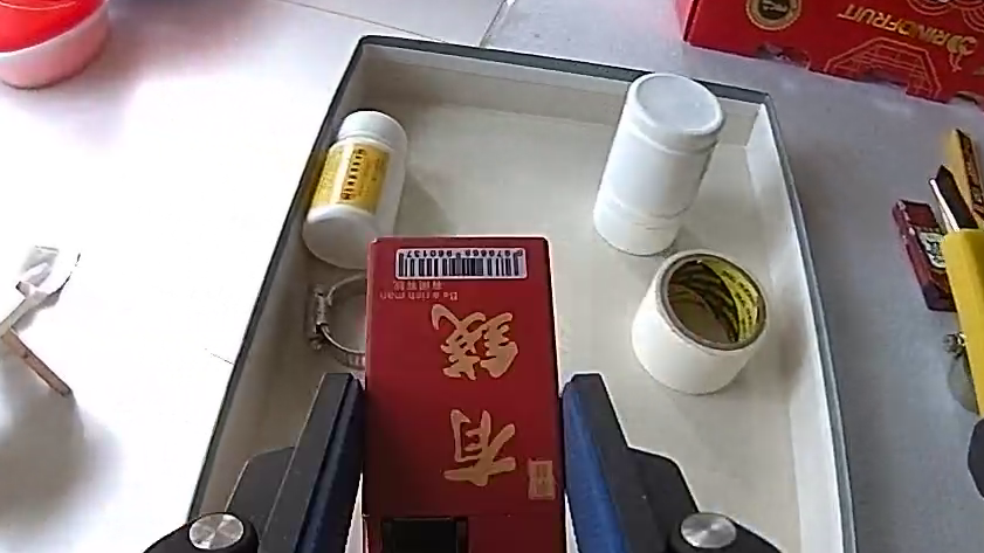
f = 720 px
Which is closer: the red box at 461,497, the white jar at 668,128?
The red box is the nearer one.
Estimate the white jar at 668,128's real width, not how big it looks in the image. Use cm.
3.7 cm wide.
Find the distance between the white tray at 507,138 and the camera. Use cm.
I'd say 34.5 cm.
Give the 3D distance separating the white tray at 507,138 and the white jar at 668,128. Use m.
Close to 0.107 m.
